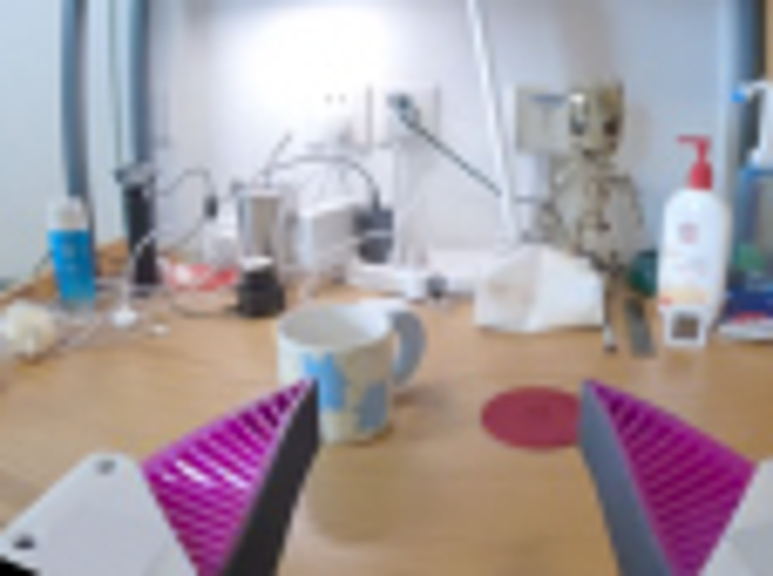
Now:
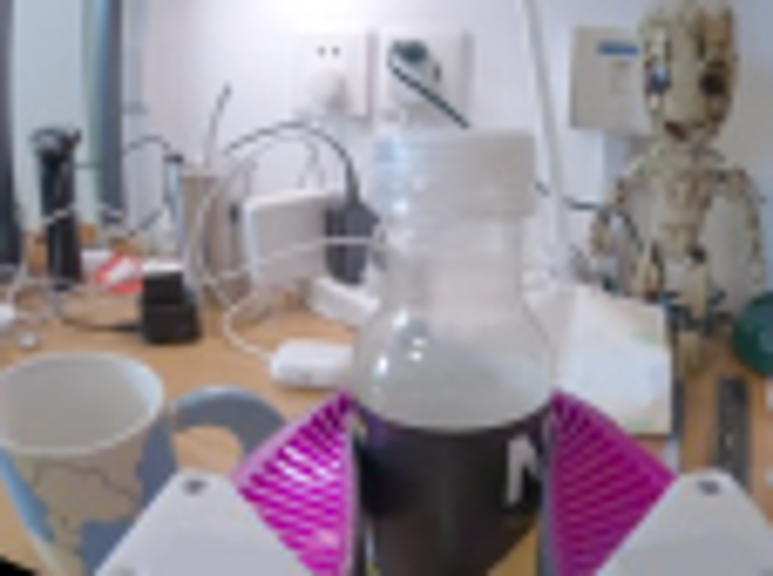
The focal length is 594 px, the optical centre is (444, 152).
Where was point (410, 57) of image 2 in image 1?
[400, 104]
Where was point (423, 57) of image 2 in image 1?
[409, 104]
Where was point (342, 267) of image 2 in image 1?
[372, 252]
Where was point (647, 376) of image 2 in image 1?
[589, 291]
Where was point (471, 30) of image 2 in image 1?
[440, 84]
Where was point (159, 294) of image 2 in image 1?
[256, 283]
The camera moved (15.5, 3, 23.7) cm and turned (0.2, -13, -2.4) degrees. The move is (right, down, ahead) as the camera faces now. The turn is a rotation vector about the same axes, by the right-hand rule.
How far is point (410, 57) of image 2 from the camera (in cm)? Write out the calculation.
Same point in image 1: (400, 104)
Lens distortion: small
Without the rotation = (400, 104) rotated by (-0.2, 13, 2.4) degrees = (538, 107)
Parallax in x = 538 - 410 = 128 px
Pixels from centre = 538 - 444 = 94 px
Depth = (focal length · move right - pixels from centre · move ahead) / parallax = (594 · 15.5 - 94 · 23.7) / 128 = (9207 - 2227.8) / 128 = 6979.2 / 128 = 54.5 cm
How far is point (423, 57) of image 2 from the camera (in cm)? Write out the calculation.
Same point in image 1: (409, 104)
Lens distortion: small
Without the rotation = (409, 104) rotated by (-0.2, 13, 2.4) degrees = (547, 107)
Parallax in x = 547 - 423 = 124 px
Pixels from centre = 547 - 444 = 103 px
Depth = (focal length · move right - pixels from centre · move ahead) / parallax = (594 · 15.5 - 103 · 23.7) / 124 = (9207 - 2441.1) / 124 = 6765.9 / 124 = 54.6 cm
